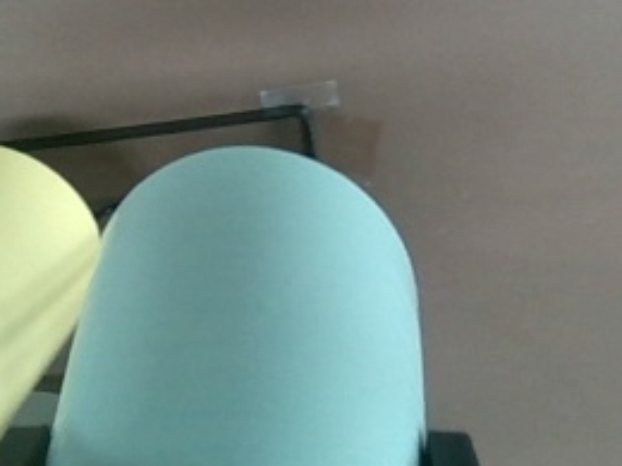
Camera-wise, the spot at pixel <247, 333> or the spot at pixel <214, 1>, which is closer?
A: the spot at pixel <247, 333>
B: the spot at pixel <214, 1>
A

The spot at pixel <355, 127> is how far from the camera?
A: 368 millimeters
B: 198 millimeters
A

Quick one: depth of the spot at pixel <462, 402>?
A: 220 millimeters
B: 116 millimeters
C: 62 millimeters
D: 417 millimeters
D

What depth does the camera see the spot at pixel <438, 151> at?
A: 1250 millimeters
B: 681 millimeters
C: 2295 millimeters
D: 371 millimeters
D

